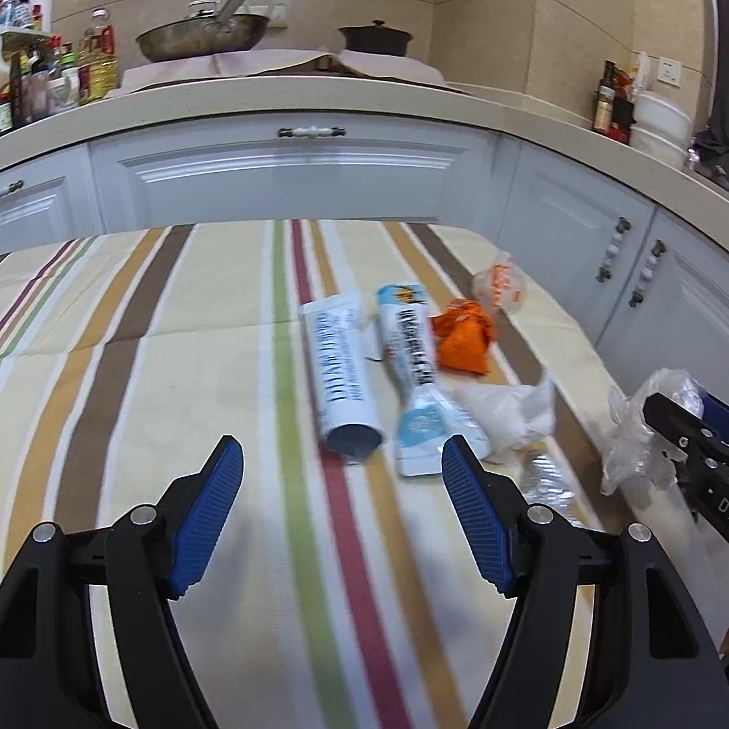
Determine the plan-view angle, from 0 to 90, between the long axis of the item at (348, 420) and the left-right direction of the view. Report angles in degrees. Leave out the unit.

79

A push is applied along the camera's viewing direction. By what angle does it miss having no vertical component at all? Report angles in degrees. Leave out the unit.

43

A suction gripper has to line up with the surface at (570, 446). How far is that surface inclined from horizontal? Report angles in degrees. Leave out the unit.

0

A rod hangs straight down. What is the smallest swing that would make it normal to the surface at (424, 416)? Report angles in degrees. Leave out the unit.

53

